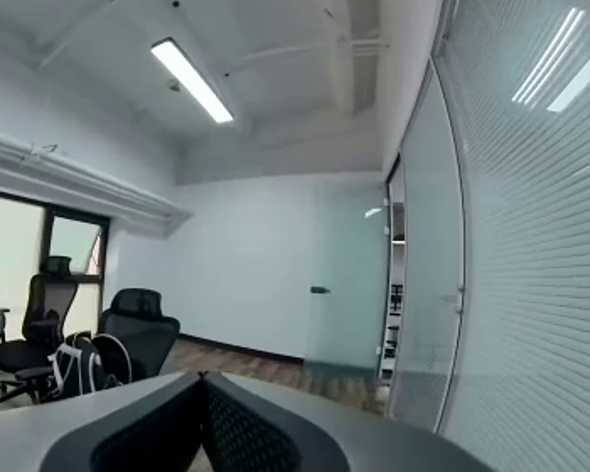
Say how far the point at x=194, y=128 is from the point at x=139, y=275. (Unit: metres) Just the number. 2.33
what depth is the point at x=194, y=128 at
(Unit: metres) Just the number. 3.45
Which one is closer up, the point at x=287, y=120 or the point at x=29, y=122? point at x=29, y=122
